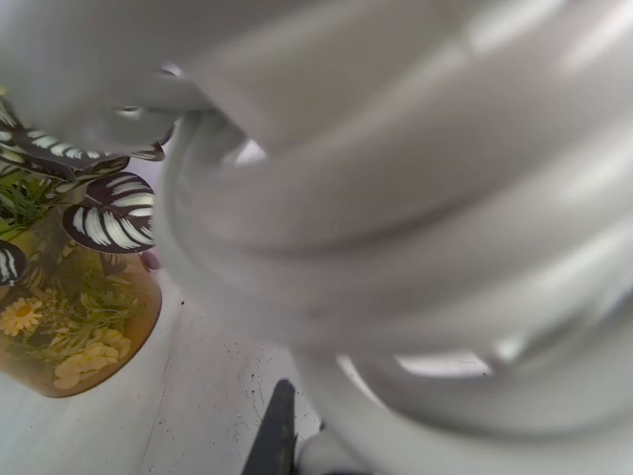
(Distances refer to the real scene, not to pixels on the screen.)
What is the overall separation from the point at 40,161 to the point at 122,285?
0.192 meters

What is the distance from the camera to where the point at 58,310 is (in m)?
0.272

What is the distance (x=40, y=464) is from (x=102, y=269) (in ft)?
0.517

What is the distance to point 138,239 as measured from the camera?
242 mm

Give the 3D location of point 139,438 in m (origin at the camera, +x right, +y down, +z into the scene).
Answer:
(-0.149, 0.156, 0.288)

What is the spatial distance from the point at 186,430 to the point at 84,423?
10.2 cm

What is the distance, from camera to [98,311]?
30.3 centimetres

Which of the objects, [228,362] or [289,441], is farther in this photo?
[228,362]

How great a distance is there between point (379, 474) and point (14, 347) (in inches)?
12.87

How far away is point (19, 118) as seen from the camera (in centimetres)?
16.3

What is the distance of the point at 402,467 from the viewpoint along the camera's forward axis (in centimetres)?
9.7

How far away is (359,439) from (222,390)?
0.851ft

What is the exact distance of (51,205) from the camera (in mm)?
223

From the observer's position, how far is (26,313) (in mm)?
257

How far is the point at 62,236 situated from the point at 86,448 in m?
0.171

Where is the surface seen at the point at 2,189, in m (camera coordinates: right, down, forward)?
(-0.183, -0.027, 0.188)

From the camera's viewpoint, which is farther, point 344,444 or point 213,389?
point 213,389

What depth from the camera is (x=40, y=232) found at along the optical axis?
0.241 metres

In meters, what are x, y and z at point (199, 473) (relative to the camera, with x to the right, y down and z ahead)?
(-0.089, 0.166, 0.262)

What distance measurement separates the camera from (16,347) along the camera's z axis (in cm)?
26.9
